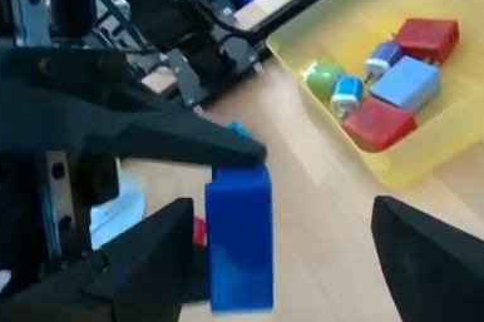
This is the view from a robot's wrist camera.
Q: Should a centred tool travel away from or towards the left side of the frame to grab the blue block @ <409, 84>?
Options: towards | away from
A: away from
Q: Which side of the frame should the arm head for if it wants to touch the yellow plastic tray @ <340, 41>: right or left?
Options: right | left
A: right
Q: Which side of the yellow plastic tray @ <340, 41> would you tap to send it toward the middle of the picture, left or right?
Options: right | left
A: right
